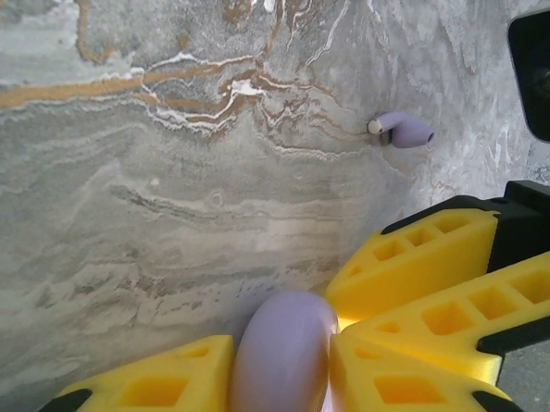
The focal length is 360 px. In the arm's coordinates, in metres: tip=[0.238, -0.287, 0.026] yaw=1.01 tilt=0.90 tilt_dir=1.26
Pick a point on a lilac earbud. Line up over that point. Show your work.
Lilac earbud: pixel (409, 131)
Going straight down, the gripper lands at: (280, 354)
Gap right in the picture ≈ 0.086 m
Gap up in the picture ≈ 0.054 m
Picture right, in the arm's axes = (cos(yaw), sin(yaw)) = (cos(1.01), sin(1.01)) = (0.532, 0.847)
Picture up, in the arm's axes = (-sin(yaw), cos(yaw)) = (-0.847, 0.532)
Move = gap right × picture right + gap up × picture up = 0.086 × (0.532, 0.847) + 0.054 × (-0.847, 0.532) = (0.000, 0.102) m
Goal = tip + move = (0.238, -0.287) + (0.000, 0.102) = (0.238, -0.185) m
Distance to move = √(0.000² + 0.102²) = 0.102 m
Lined up before the move (within 0.02 m)? 0.102 ≥ 0.02, so no
